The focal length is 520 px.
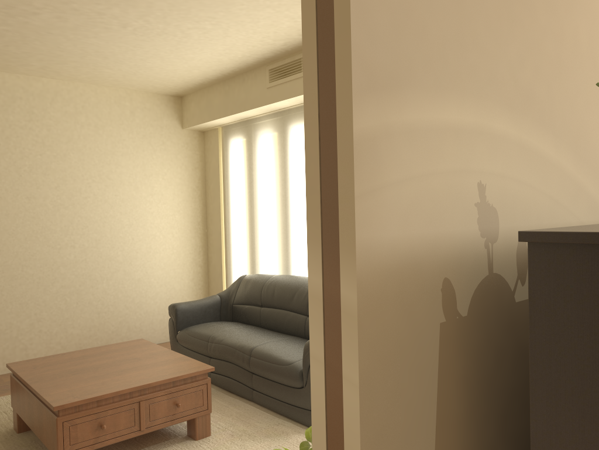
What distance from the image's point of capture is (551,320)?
0.80 meters

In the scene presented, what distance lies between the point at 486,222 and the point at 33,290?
17.6 feet

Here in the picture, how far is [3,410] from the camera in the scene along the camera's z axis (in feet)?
13.7

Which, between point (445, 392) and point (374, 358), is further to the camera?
point (445, 392)

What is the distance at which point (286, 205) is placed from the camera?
212 inches

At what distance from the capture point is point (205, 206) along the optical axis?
262 inches

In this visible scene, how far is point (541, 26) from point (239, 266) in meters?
5.16

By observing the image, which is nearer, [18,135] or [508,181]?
[508,181]

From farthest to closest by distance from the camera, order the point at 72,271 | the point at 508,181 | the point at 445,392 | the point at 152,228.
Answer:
the point at 152,228, the point at 72,271, the point at 508,181, the point at 445,392

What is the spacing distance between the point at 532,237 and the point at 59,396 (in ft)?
10.0

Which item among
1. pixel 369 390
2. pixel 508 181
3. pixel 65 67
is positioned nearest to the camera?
pixel 369 390

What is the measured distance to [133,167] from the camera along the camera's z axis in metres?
6.03

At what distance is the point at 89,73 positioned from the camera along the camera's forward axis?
5.29 m

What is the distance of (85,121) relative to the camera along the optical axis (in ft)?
18.6

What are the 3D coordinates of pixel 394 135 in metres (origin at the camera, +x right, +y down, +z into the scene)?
(0.15, -0.14, 0.84)

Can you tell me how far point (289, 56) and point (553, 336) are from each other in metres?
4.43

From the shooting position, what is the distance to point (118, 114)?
5920 millimetres

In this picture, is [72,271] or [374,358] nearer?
[374,358]

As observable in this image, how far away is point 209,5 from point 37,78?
2.70m

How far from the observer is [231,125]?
20.1 feet

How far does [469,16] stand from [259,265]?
195 inches

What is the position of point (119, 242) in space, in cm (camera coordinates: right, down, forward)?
(-206, 20, 593)

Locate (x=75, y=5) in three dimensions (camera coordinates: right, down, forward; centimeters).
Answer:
(-155, -152, 359)
